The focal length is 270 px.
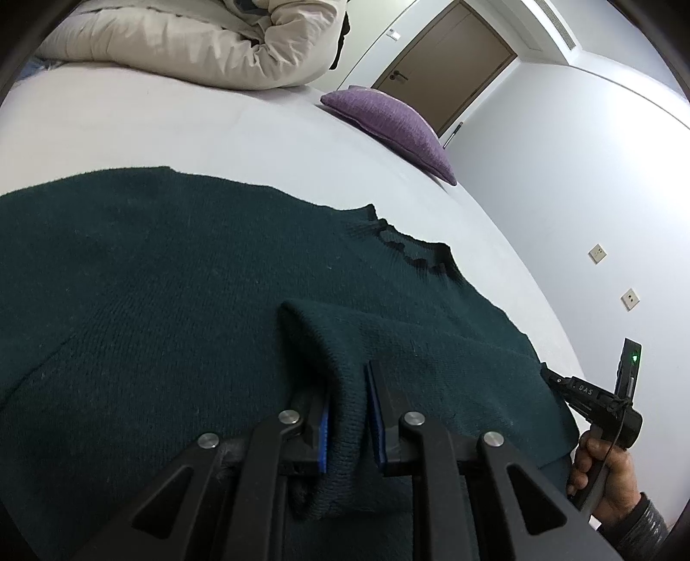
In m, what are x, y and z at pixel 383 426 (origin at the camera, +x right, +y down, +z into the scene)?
(0.012, 0.039, 0.075)

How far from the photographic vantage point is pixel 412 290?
7.82 inches

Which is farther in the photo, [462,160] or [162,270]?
[462,160]

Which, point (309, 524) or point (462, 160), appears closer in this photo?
point (309, 524)

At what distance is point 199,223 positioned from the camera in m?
0.124

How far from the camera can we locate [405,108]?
1.922 feet

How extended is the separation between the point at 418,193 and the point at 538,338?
33.6 cm

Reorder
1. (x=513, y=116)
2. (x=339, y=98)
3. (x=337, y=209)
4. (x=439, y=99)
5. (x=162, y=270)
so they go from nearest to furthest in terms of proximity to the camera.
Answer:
1. (x=162, y=270)
2. (x=337, y=209)
3. (x=339, y=98)
4. (x=513, y=116)
5. (x=439, y=99)

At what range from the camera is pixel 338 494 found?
0.256ft

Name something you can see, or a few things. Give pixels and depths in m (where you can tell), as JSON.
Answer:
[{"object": "pale bed", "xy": [172, 129], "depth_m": 0.161}, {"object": "dark green sweater", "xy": [151, 294], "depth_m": 0.089}, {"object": "beige duvet", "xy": [194, 39]}, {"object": "purple cushion", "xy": [392, 125], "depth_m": 0.565}]

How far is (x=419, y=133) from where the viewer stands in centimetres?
58.2

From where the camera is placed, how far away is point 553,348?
406 mm

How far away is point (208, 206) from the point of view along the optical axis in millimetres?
134

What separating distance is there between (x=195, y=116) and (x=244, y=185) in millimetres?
149

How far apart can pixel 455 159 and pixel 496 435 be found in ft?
8.823

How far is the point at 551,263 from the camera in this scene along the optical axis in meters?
1.219

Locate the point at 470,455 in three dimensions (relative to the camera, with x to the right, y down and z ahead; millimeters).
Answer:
(38, 48, 65)

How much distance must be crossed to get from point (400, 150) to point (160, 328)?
0.701m
